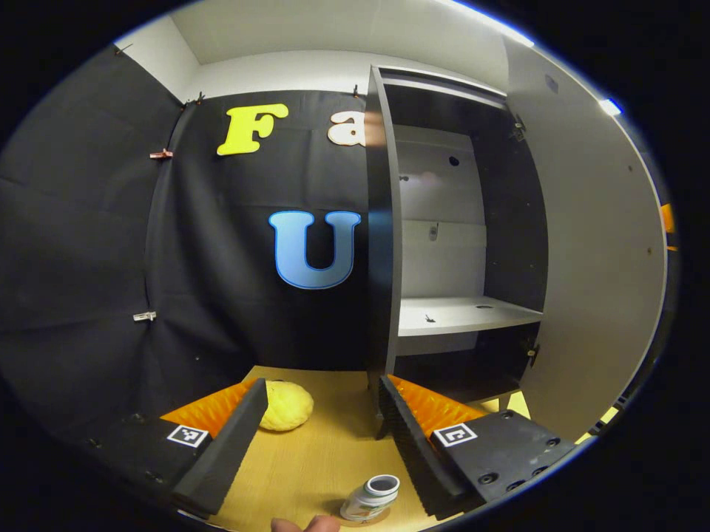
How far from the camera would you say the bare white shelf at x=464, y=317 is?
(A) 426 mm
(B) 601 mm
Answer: (A) 426 mm
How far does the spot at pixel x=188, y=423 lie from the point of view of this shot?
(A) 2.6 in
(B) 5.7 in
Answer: (A) 2.6 in
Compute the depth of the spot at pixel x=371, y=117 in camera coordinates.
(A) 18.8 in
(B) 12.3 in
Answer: (A) 18.8 in
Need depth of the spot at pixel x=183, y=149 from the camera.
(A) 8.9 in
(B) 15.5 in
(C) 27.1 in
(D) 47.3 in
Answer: (C) 27.1 in
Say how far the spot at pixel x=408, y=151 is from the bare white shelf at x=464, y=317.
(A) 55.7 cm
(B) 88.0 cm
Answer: (A) 55.7 cm
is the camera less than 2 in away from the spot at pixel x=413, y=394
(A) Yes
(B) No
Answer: (B) No
